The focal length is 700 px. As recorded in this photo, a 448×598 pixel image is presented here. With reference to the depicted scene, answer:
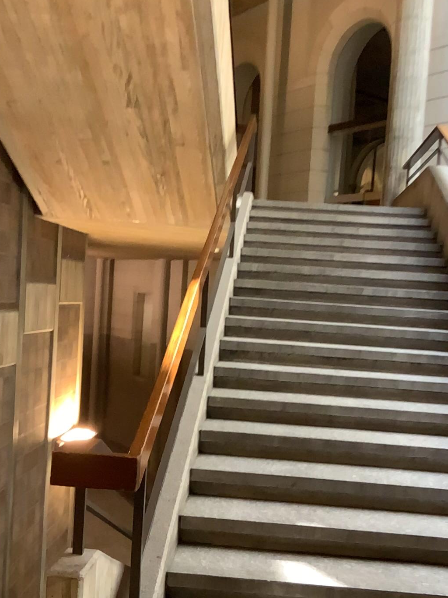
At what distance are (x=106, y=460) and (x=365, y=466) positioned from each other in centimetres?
186

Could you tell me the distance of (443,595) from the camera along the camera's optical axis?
10.1 feet

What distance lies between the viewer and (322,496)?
3697 millimetres

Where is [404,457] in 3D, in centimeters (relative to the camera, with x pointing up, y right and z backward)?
(-91, 104, -396)

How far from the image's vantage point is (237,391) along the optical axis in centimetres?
452

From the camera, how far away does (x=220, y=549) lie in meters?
3.39

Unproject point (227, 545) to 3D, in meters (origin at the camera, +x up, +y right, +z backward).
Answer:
(-1.22, 0.02, -3.41)

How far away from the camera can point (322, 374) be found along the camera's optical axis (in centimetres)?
471

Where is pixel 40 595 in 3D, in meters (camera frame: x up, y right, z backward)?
(-1.12, -0.69, -2.64)

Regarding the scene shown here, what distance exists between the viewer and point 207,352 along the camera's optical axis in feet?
13.8

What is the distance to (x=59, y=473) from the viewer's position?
8.60ft

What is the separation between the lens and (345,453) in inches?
157

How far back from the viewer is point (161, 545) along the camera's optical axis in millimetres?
3213
